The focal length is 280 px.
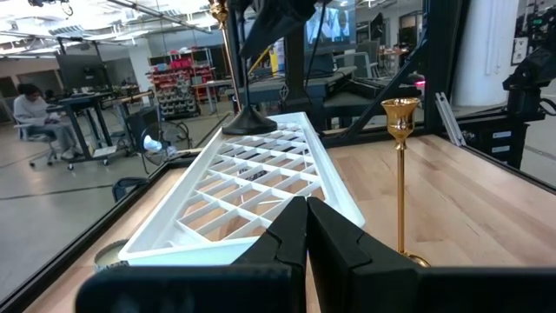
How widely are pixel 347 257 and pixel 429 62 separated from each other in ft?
2.647

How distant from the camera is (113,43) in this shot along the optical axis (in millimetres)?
4009

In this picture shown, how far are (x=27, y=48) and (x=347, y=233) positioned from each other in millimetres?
5576

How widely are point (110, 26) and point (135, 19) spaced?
36.0 centimetres

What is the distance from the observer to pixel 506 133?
803 mm

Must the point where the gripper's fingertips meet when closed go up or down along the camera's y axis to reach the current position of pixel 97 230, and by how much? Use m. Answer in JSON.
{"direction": "down", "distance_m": 0.128}

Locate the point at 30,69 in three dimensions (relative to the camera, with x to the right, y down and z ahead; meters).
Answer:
(-3.645, -1.306, 4.064)

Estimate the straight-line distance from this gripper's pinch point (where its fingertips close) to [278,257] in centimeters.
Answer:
5.0

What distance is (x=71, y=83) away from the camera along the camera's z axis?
314.6 centimetres

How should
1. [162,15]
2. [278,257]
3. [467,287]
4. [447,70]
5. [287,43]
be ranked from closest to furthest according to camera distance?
[467,287] < [278,257] < [287,43] < [447,70] < [162,15]

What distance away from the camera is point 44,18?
148.70 inches

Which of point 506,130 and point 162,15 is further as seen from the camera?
point 162,15

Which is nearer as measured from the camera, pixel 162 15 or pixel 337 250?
pixel 337 250

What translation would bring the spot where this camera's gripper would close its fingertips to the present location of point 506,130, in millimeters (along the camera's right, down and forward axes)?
(639, -101, 688)

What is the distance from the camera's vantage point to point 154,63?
4.210m

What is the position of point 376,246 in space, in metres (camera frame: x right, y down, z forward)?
(0.023, 0.021, 0.067)

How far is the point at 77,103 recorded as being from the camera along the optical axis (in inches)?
127.93

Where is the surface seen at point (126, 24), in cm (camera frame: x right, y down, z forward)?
(-221.6, -193.7, 400.7)

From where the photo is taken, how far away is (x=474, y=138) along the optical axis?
2.652 feet

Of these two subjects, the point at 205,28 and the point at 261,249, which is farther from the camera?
the point at 205,28

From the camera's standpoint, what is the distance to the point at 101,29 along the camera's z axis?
3959 millimetres

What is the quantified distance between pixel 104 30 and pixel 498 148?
481.1 cm

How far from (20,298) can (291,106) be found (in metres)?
0.625

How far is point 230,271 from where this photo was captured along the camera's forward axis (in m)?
0.035

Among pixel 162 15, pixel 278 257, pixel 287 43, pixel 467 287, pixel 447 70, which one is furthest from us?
pixel 162 15

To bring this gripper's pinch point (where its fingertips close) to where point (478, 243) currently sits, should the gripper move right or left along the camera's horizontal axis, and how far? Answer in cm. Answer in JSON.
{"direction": "right", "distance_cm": 26.6}

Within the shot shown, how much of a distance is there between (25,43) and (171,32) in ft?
6.650
